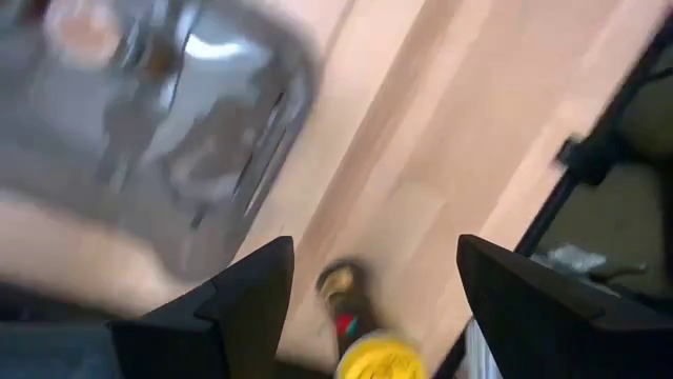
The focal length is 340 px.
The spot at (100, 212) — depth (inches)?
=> 9.2
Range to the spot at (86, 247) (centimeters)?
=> 24.0
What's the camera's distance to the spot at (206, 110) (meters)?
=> 0.227
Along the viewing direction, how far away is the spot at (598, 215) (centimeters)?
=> 31.1
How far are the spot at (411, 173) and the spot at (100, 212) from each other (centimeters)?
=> 22.7
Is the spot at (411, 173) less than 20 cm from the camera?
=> No.
